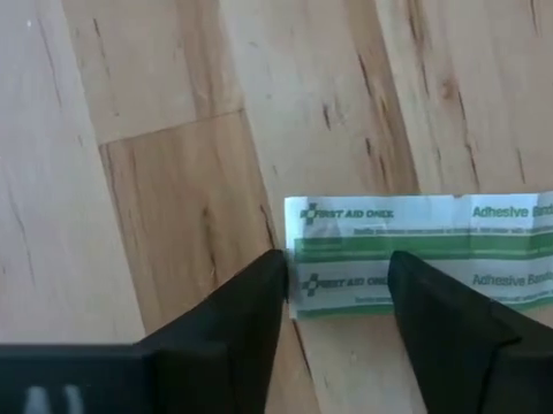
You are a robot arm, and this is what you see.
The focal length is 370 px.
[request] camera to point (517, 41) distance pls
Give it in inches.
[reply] 3.8
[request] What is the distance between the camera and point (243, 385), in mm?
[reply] 64
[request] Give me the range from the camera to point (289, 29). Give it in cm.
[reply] 10.1
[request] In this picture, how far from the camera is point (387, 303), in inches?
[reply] 4.2
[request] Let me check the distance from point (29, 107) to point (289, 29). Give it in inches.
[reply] 2.9
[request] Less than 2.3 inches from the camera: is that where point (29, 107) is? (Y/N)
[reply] N
